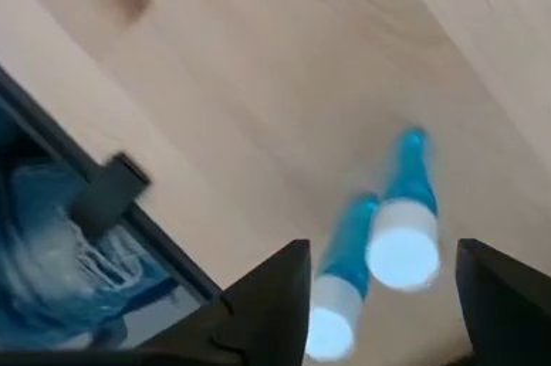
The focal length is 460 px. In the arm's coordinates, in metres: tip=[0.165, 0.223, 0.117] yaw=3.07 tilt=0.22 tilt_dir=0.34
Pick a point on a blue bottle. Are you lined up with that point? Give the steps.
Blue bottle: pixel (404, 253)
Going straight down, the gripper lands at: (413, 108)
Offset right in the picture ≈ 0.003 m
Offset up in the picture ≈ -0.021 m
Picture right, in the arm's axes = (cos(yaw), sin(yaw)) = (cos(3.07), sin(3.07)) = (-0.997, 0.072)
Picture up, in the arm's axes = (-sin(yaw), cos(yaw)) = (-0.072, -0.997)
Move = offset right × picture right + offset up × picture up = 0.003 × (-0.997, 0.072) + (-0.021) × (-0.072, -0.997) = (-0.001, 0.021) m
Goal = tip + move = (0.165, 0.223) + (-0.001, 0.021) = (0.164, 0.244) m
Distance to move = √((-0.001)² + 0.021²) = 0.021 m
Lined up (within 0.02 m)? 0.021 ≥ 0.02, so no
